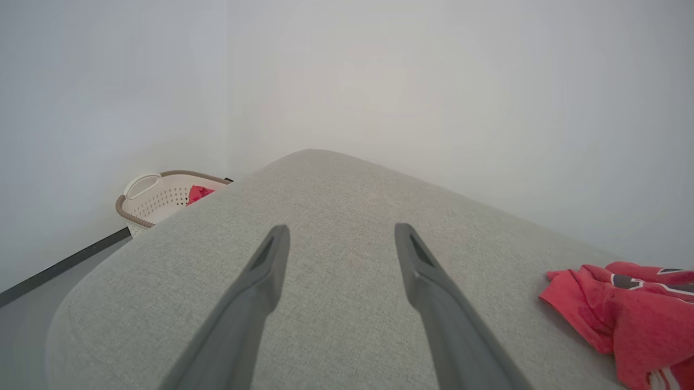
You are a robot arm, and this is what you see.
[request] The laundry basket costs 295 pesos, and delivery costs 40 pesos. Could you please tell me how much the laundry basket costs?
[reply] The laundry basket costs 295 pesos.
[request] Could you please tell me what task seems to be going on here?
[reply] Handling laundry, possibly folding or sorting
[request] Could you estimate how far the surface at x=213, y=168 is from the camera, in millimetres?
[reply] 953
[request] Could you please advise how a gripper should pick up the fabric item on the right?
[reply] Pinch a raised fold gently
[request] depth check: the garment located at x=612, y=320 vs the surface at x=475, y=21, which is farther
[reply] surface at x=475, y=21
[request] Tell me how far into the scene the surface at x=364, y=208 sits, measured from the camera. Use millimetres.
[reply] 388
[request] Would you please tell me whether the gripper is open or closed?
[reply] The gripper is open.
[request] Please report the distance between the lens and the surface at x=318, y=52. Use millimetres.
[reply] 686
